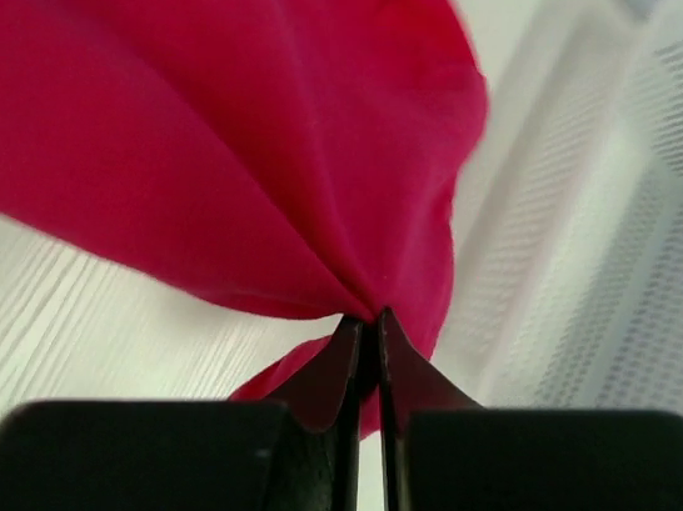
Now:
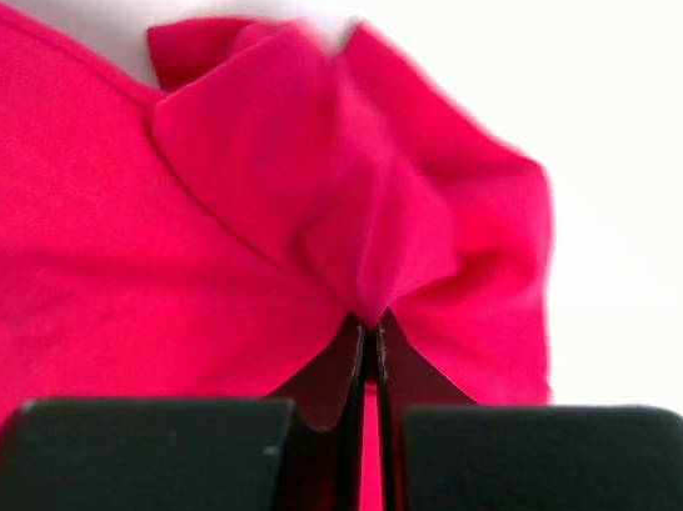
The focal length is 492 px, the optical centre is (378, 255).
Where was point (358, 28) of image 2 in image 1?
out of view
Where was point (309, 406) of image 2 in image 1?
on the gripper
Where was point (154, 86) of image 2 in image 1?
out of view
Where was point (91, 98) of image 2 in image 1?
out of view
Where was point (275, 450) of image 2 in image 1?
on the gripper
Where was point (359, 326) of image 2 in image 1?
on the gripper
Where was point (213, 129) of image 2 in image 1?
out of view
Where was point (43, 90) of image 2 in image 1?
out of view
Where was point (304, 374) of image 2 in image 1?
on the gripper
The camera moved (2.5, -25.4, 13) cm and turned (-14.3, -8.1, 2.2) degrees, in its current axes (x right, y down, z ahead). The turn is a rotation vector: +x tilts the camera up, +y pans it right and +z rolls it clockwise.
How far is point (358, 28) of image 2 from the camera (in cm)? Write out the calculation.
Match in image 1: out of view, so can't triangulate
Depth by eye ≈ 15.7 cm
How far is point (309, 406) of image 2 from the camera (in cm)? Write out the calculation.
Match in image 1: it moves with the camera, so can't triangulate
Depth by eye ≈ 7.4 cm
